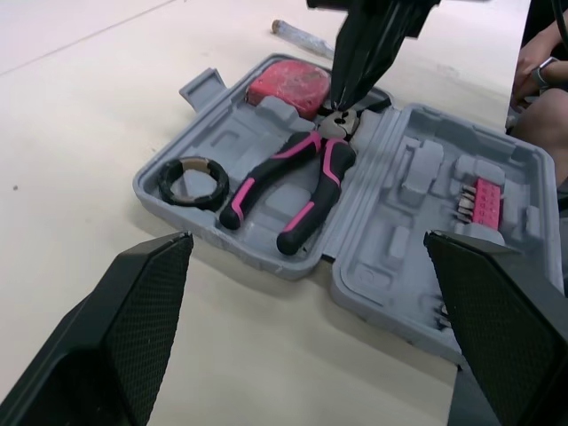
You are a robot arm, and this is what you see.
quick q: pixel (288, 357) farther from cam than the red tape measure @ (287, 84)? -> no
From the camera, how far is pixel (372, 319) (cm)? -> 17.4 cm
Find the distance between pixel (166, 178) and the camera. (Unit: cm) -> 21.4 cm
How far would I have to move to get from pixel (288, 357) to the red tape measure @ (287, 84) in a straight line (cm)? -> 21.3 cm
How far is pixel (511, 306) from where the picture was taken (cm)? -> 6.4 cm
